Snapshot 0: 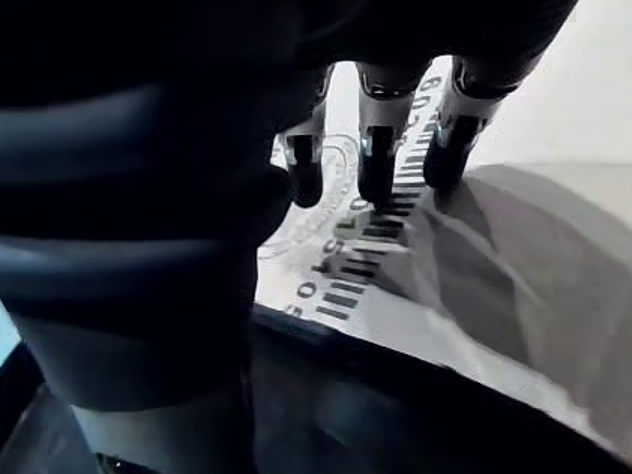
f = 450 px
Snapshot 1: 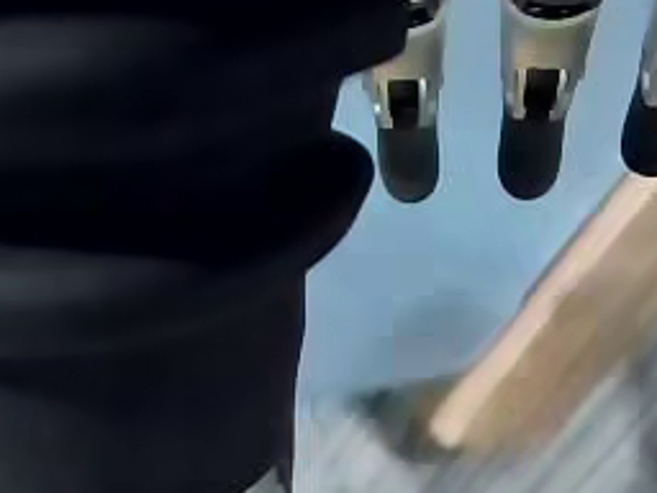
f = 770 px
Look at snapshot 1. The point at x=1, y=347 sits 56 mm from the camera.
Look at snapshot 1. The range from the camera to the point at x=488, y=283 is 403 mm.
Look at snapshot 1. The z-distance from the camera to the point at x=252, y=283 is 59 mm.
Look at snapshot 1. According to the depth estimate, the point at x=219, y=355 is 65 mm from the camera.
